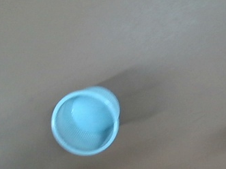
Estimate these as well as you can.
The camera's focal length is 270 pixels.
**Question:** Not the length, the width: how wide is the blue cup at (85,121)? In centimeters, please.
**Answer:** 9.1

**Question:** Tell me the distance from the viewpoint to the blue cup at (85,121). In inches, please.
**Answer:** 17.7

